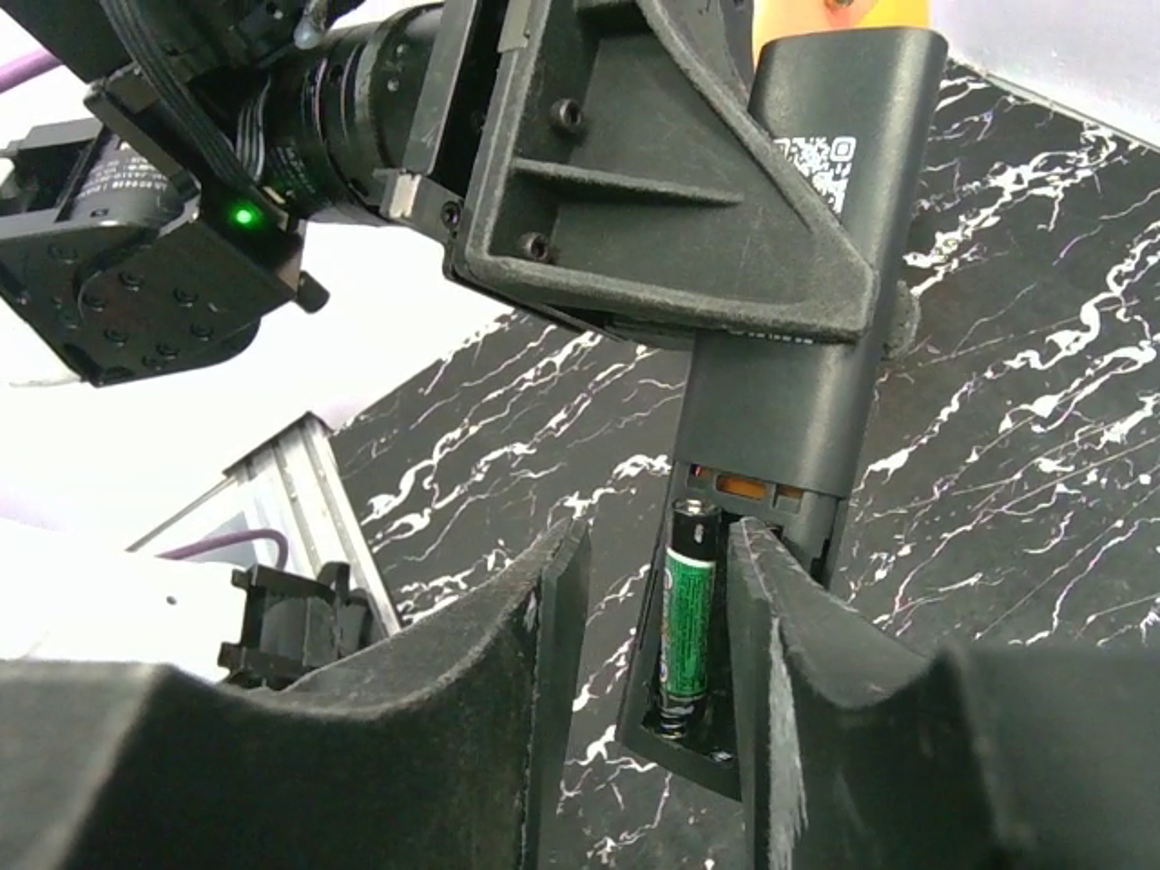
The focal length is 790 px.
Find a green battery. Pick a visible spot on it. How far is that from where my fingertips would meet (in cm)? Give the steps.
Where the fingertips would meet: at (654, 536), depth ≈ 14.9 cm
Green battery: at (691, 557), depth ≈ 15.0 cm
Ahead = object depth - fingertip depth = 15.0 - 14.9 = 0.1 cm
Right of the fingertips ≈ 0.7 cm
Down from the fingertips ≈ 0.4 cm
Straight-line distance = √(ahead² + right² + down²) = √(0.1² + 0.7² + 0.4²) = 0.8 cm
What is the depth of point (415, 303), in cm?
72.8
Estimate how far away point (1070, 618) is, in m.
0.451
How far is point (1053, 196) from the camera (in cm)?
64.3
